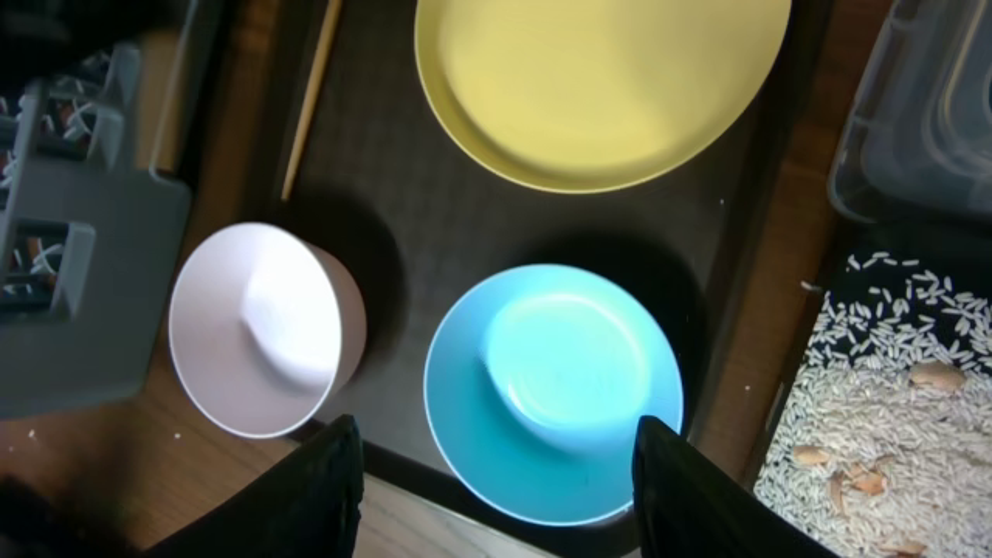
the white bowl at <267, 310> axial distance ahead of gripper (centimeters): 21.5
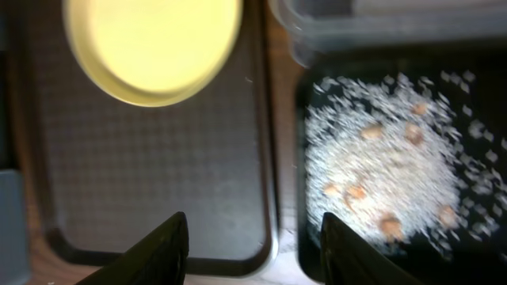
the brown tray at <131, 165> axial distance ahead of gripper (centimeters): 18.1
